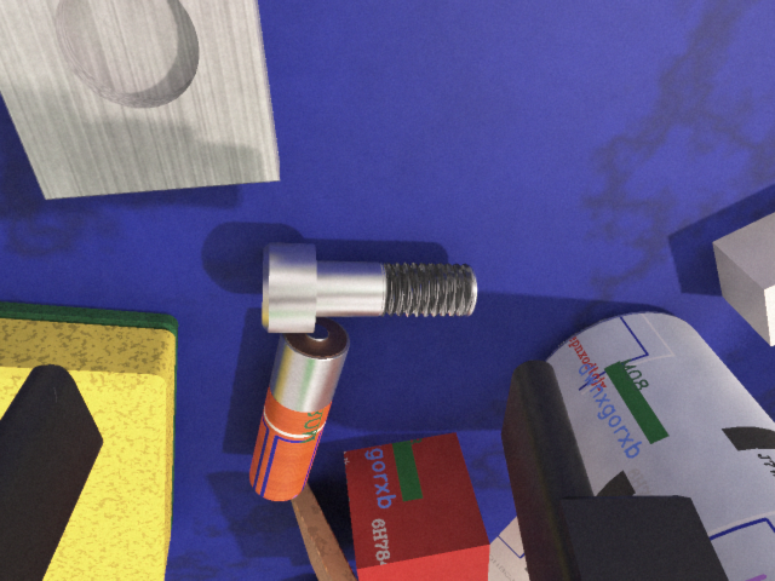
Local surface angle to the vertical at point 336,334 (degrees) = 0
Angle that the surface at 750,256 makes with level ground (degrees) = 90
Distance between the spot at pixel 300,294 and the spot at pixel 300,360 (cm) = 3
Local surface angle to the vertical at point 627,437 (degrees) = 0
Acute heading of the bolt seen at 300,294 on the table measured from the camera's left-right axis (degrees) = 7
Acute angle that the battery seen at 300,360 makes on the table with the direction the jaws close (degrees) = 74
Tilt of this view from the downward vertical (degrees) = 38
